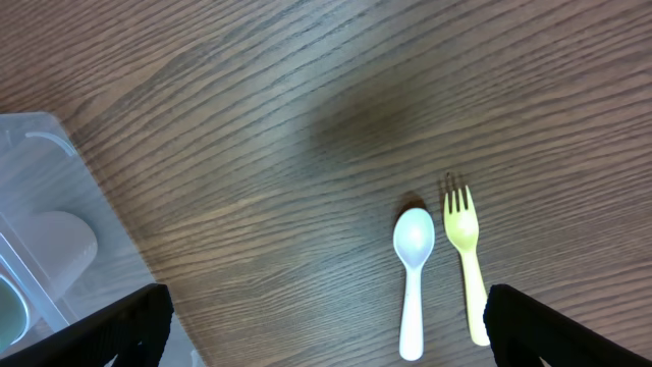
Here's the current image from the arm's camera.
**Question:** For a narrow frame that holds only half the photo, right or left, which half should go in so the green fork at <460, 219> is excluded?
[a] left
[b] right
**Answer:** a

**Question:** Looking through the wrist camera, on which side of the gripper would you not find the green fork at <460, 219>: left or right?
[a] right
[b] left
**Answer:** b

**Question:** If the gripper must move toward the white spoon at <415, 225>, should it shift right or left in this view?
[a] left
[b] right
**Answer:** b

